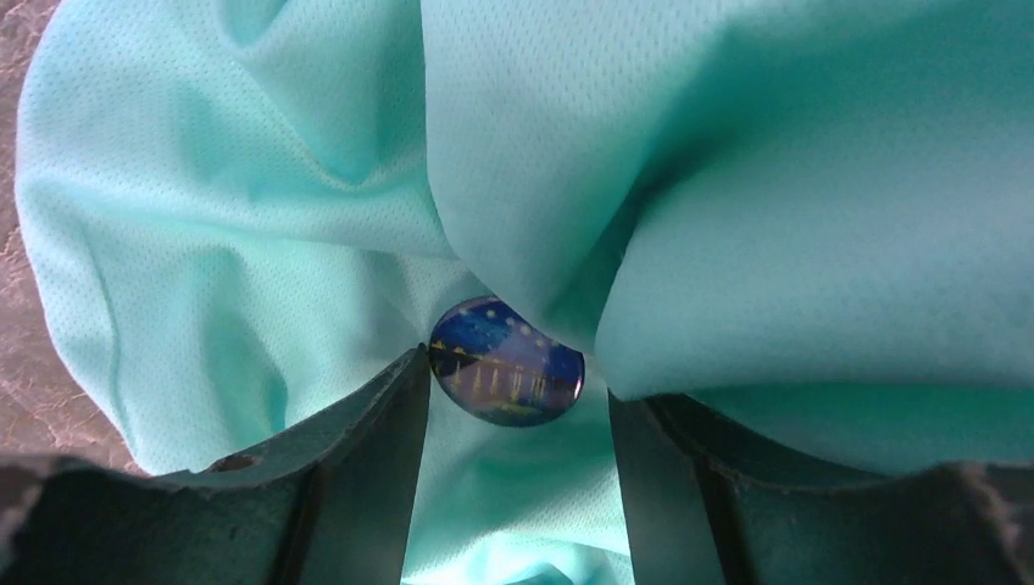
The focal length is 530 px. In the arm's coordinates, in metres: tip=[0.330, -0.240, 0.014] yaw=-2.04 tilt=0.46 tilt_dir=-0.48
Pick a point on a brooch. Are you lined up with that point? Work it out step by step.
Brooch: at (506, 363)
Where the gripper would land: (518, 359)
Error right in the picture ≈ -0.004 m
Error up in the picture ≈ 0.005 m
Picture right, in the arm's axes = (cos(yaw), sin(yaw)) = (cos(-2.04), sin(-2.04)) = (-0.452, -0.892)
Picture up, in the arm's axes = (-sin(yaw), cos(yaw)) = (0.892, -0.452)
Move = error right * picture right + error up * picture up = -0.004 * (-0.452, -0.892) + 0.005 * (0.892, -0.452) = (0.006, 0.001) m
New position = tip + move = (0.330, -0.240) + (0.006, 0.001) = (0.336, -0.239) m
Length of the move = sqrt(0.006^2 + 0.001^2) = 0.006 m
Lined up (within 0.02 m)? 0.006 < 0.02, so yes
